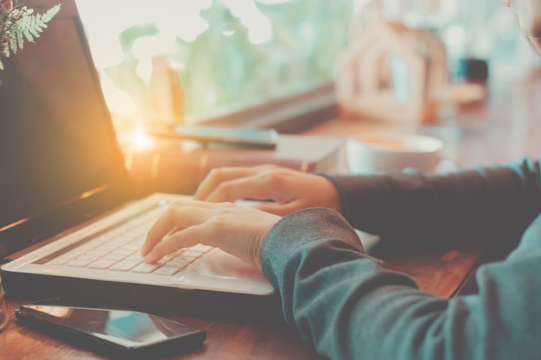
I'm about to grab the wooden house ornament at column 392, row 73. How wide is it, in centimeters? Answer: I'd put it at 18.6 centimeters.
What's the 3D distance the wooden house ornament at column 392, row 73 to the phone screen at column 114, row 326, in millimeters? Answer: Somewhere around 1041 millimeters.
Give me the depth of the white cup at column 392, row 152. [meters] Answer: 0.925 meters from the camera.
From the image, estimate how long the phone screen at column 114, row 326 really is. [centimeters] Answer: About 14.3 centimeters.
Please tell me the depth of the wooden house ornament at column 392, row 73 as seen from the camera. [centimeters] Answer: I'd estimate 156.9 centimeters.
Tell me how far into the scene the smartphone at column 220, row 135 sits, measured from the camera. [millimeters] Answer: Roughly 950 millimeters from the viewpoint.
